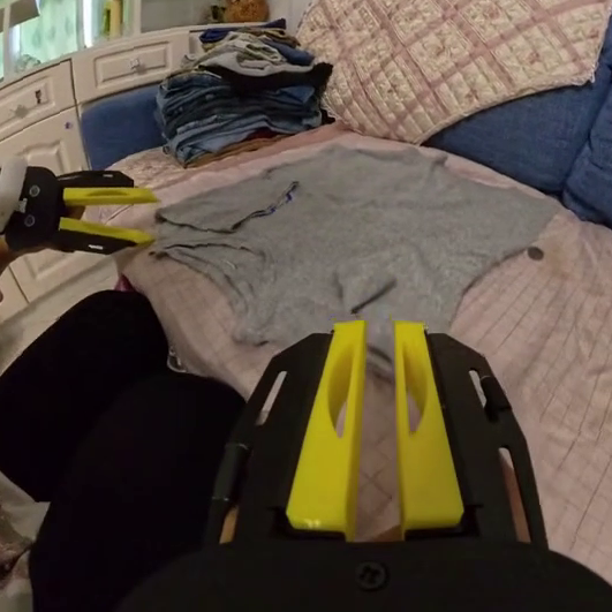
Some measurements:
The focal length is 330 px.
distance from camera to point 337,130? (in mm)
844
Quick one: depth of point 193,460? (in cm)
21.5
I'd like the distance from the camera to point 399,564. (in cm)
4.2
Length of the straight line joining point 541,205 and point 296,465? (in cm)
65.0
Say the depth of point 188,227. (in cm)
47.7
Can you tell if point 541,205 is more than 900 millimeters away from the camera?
no
